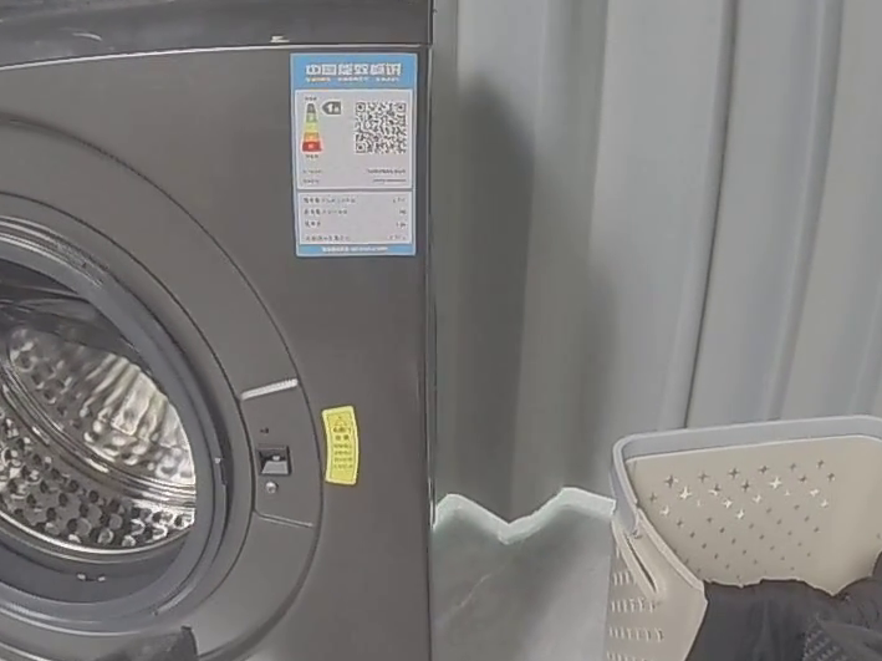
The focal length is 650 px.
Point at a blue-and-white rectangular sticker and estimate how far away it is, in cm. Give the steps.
Location: (351, 105)
Opposite edges: (354, 52), (354, 255)
Size in pixels = 255 - 52 = 203 px
Physical size ≈ 11.0 cm
Distance from the camera = focal length × physical size / size in pixels = 650 × 11.0 / 203 = 35.2 cm
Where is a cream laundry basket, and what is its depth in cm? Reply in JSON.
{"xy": [774, 496], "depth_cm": 72.4}
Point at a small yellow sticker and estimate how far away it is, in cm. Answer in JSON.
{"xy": [342, 436], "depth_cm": 39.1}
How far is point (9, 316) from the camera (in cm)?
64.2
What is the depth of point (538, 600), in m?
0.907
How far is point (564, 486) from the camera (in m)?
1.127
